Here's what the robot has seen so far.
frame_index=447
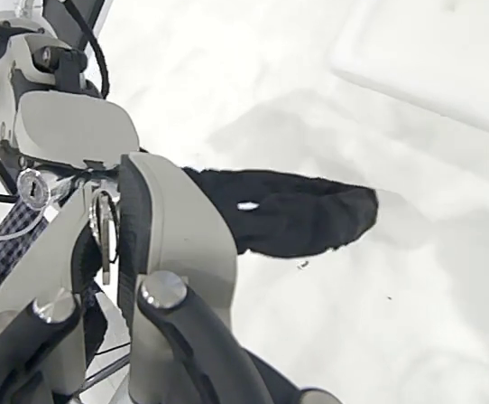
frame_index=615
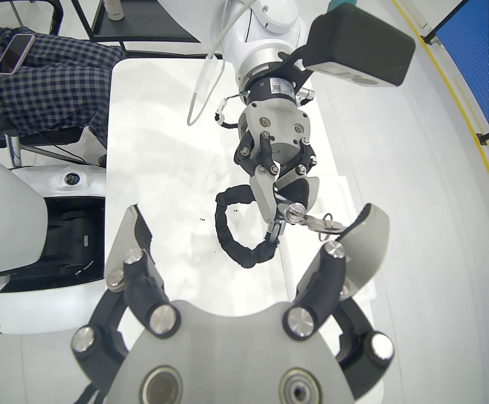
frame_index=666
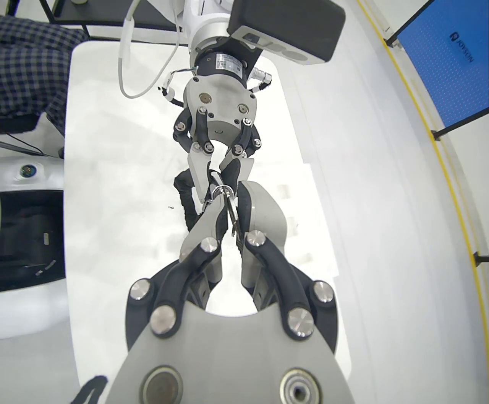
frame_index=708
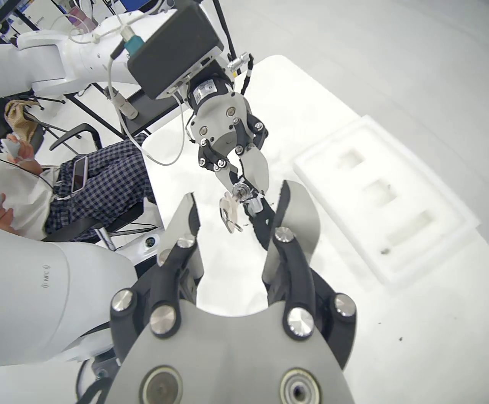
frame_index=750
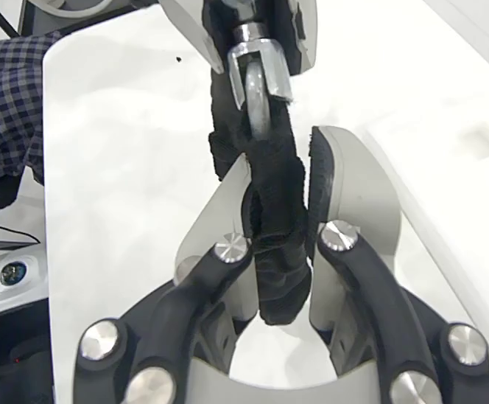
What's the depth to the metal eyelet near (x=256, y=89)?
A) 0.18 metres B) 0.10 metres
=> B)
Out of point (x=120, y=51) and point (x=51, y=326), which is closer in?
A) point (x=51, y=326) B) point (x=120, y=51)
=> A)
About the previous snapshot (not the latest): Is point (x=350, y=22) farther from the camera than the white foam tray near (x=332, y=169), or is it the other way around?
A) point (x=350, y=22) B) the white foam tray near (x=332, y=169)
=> A)
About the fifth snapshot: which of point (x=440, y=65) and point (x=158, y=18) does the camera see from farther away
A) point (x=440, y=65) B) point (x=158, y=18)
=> B)
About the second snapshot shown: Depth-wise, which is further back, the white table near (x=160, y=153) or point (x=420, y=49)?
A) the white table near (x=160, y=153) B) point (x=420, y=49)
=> B)
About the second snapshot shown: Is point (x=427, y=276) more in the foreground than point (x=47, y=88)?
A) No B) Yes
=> A)
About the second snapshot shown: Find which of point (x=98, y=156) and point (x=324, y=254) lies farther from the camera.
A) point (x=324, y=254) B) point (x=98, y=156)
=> B)
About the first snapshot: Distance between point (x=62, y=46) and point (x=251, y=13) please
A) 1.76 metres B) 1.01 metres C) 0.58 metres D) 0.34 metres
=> D)
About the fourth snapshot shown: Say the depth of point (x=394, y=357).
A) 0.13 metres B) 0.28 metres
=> B)
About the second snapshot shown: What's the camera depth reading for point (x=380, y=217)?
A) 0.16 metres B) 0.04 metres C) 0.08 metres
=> C)
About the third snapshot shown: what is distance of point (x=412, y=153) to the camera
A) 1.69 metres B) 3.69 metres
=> A)
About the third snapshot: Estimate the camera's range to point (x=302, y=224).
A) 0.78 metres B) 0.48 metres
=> B)
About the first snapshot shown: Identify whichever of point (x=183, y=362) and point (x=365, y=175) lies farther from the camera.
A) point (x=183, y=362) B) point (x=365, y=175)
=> B)
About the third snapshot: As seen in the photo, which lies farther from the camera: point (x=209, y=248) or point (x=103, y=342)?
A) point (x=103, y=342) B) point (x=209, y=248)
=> A)
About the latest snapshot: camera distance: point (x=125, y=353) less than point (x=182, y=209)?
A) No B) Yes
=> B)
